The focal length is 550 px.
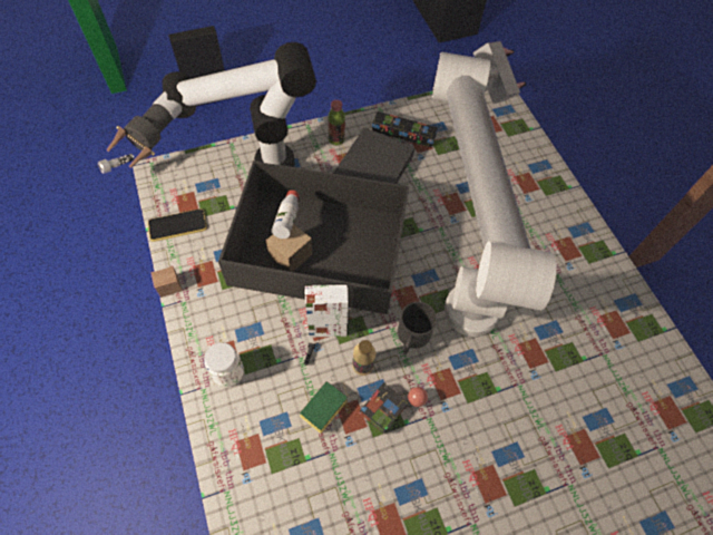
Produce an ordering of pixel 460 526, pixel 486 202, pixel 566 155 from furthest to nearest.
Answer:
1. pixel 566 155
2. pixel 460 526
3. pixel 486 202

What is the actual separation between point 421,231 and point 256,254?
43.2 cm

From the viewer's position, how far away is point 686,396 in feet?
4.16

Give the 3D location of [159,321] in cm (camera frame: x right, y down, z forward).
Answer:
(-76.3, 21.0, 215.4)

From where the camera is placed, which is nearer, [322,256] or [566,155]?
[322,256]

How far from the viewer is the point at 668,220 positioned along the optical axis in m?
2.04

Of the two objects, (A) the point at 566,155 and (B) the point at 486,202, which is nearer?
(B) the point at 486,202

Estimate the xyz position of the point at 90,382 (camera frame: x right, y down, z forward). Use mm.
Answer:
(-971, 422, 2028)

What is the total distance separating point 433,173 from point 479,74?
1.339 feet

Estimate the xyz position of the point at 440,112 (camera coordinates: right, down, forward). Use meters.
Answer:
(0.253, -0.468, 1.670)

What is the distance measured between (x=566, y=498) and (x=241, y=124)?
2.15 metres

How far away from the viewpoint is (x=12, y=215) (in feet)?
7.76

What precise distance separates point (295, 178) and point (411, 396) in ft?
2.03

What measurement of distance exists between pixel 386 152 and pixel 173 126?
149.5cm

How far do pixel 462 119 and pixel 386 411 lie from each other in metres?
0.63

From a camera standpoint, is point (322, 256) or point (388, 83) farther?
point (388, 83)

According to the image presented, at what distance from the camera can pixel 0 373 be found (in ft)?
6.67

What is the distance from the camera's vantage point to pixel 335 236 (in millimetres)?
1440

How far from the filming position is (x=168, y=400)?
2.01 m

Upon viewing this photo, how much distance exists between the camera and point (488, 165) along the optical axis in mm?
1034

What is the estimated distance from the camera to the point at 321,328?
1.26 metres

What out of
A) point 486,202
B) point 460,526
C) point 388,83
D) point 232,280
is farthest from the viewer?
point 388,83

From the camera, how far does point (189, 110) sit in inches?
59.14
